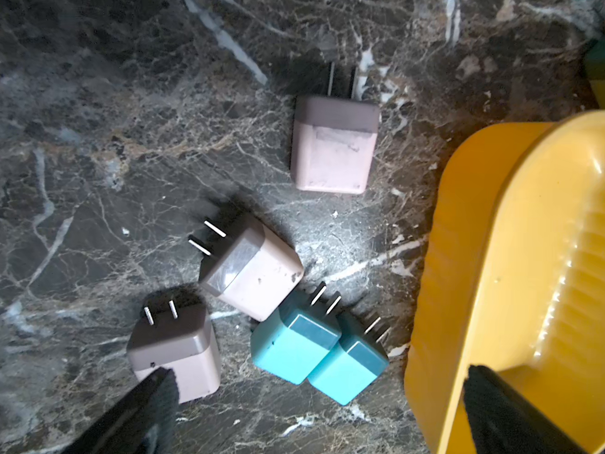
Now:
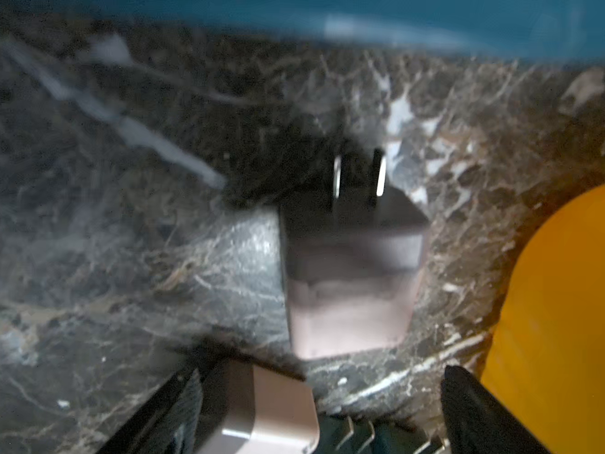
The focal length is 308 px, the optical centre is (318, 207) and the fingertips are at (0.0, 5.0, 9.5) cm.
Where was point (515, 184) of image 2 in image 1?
[434, 121]
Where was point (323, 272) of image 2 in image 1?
[321, 120]
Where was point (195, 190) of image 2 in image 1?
[249, 81]
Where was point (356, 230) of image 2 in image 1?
[341, 99]
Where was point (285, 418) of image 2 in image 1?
[282, 250]
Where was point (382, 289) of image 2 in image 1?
[353, 142]
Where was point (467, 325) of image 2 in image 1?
[408, 229]
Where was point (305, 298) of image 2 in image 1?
[309, 136]
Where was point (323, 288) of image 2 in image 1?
[320, 130]
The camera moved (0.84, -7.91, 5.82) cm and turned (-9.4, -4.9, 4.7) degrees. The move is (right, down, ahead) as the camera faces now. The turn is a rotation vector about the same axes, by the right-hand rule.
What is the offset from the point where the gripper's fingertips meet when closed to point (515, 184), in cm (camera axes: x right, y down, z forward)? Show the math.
Same point in image 1: (434, 121)
Lens distortion: small
Corrected for the turn = (434, 121) rotated by (9.4, 4.9, -4.7) degrees = (464, 47)
Disparity in y = 47 - 184 = -137 px
Pixels from centre = 47 - 207 = -160 px
Depth = (focal length * move down - pixels from centre * move ahead) / disparity = (308 * (-7.91) - (-160) * 5.82) / (-137) = (-2436.28 - (-931.2)) / (-137) = -1505.08 / (-137) = 11.0 cm
Right of the camera = (x - centre x) * depth / focal length = (515 - 318) * 11.0 / 308 = 7.0 cm
Down from the camera = (y - centre y) * depth / focal length = (184 - 207) * 11.0 / 308 = -0.8 cm
Offset = (right, down, depth) - fingertips = (7.0, -0.8, 11.0) - (0.0, 5.0, 9.5) = (7.0, -5.8, 1.5) cm
Between the fingers? no
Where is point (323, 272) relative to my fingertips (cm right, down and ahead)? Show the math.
Same point in image 1: (321, 120)
Lens distortion: small
Corrected for the turn = (321, 120) rotated by (9.4, 4.9, -4.7) degrees = (339, 61)
Disparity in y = 61 - 272 = -211 px
Pixels from centre = 61 - 207 = -146 px
Depth = (focal length * move down - pixels from centre * move ahead) / disparity = (308 * (-7.91) - (-146) * 5.82) / (-211) = (-2436.28 - (-849.72)) / (-211) = -1586.56 / (-211) = 7.5 cm
Right of the camera = (x - centre x) * depth / focal length = (323 - 318) * 7.5 / 308 = 0.1 cm
Down from the camera = (y - centre y) * depth / focal length = (272 - 207) * 7.5 / 308 = 1.6 cm
Offset = (right, down, depth) - fingertips = (0.1, 1.6, 7.5) - (0.0, 5.0, 9.5) = (0.1, -3.4, -2.0) cm
Between the fingers? no
